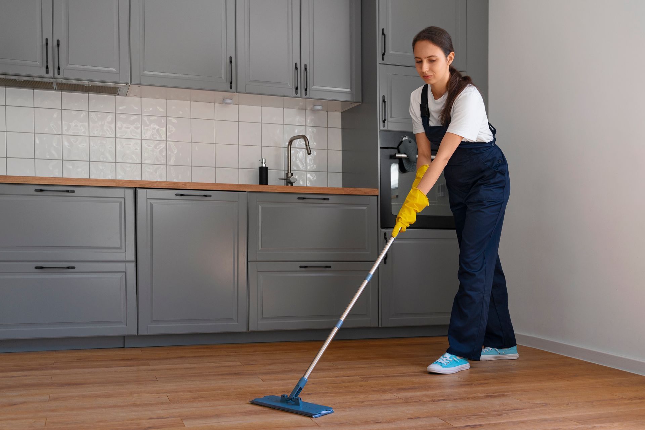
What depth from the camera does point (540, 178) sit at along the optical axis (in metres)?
2.96

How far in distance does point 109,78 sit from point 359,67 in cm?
144

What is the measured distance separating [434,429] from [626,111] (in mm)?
1663

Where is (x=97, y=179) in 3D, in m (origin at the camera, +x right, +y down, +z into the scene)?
(-1.08, -0.17, 2.79)

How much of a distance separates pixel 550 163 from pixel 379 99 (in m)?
1.00

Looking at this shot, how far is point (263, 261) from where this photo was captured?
3.02m

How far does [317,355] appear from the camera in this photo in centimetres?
180

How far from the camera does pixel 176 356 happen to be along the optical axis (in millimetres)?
2633

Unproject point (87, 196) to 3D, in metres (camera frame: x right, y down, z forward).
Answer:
(-1.12, -0.09, 2.77)

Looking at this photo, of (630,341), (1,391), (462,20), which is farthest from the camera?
(462,20)

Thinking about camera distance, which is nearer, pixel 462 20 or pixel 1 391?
pixel 1 391

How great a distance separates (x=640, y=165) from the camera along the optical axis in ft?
7.74

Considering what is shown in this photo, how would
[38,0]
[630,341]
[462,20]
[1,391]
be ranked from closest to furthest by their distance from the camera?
[1,391]
[630,341]
[38,0]
[462,20]

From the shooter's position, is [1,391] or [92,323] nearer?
[1,391]

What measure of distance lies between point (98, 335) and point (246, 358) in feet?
2.46

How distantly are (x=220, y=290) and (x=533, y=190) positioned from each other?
170cm

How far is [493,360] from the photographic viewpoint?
2561 mm

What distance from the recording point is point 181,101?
350cm

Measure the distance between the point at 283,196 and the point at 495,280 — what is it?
3.79 feet

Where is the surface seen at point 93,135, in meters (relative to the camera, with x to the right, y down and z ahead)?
(-1.31, -0.45, 3.33)

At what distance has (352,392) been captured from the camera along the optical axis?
6.33ft

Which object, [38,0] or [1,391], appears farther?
[38,0]

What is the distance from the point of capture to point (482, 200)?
2.41 m
